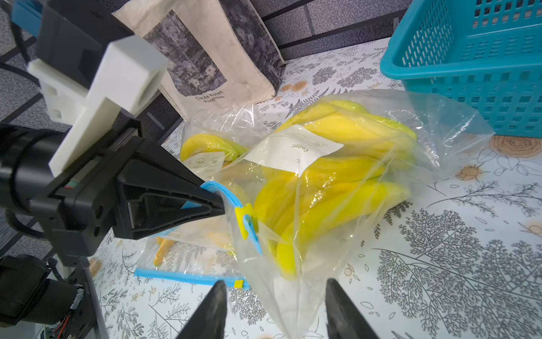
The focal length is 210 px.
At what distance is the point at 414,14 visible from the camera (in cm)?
25.6

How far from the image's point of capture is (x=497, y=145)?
223 millimetres

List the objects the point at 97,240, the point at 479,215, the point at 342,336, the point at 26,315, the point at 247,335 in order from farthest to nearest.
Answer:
1. the point at 26,315
2. the point at 247,335
3. the point at 479,215
4. the point at 97,240
5. the point at 342,336

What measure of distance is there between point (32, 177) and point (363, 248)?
28.5 cm

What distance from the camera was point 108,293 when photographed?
1.258 ft

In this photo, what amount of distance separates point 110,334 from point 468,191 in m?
0.51

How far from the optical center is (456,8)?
317mm

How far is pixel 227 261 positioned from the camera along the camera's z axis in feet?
0.99

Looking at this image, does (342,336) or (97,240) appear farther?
(97,240)

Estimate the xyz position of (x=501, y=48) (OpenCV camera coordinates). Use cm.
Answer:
(32.6, -15.9, 29.4)

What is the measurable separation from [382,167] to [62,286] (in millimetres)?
570

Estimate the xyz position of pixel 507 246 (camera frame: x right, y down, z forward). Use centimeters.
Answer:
(20.0, 6.1, 17.4)

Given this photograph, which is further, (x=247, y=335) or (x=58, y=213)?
(x=247, y=335)

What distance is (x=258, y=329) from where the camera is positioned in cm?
22.7

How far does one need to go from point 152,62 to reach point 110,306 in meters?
0.43

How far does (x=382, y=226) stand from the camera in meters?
0.23

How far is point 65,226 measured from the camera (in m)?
0.12
